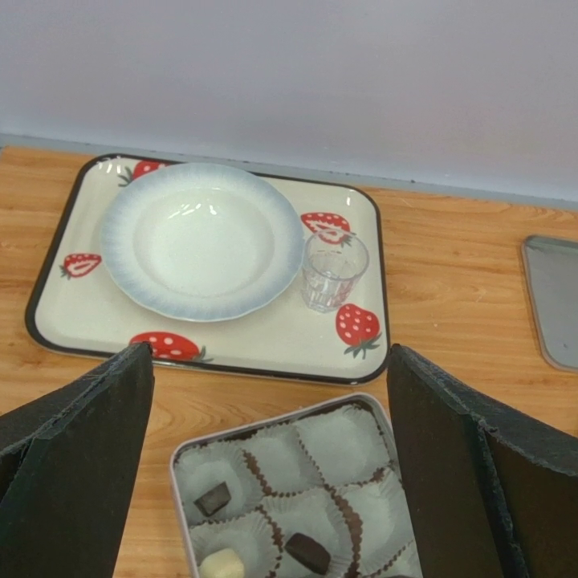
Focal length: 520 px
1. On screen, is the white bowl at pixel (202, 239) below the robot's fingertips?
No
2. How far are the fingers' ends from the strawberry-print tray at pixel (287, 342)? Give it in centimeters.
37.9 cm
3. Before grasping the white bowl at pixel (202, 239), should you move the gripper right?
No
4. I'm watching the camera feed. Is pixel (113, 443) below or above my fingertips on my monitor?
Below
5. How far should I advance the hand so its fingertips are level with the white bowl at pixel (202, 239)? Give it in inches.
12.9 in
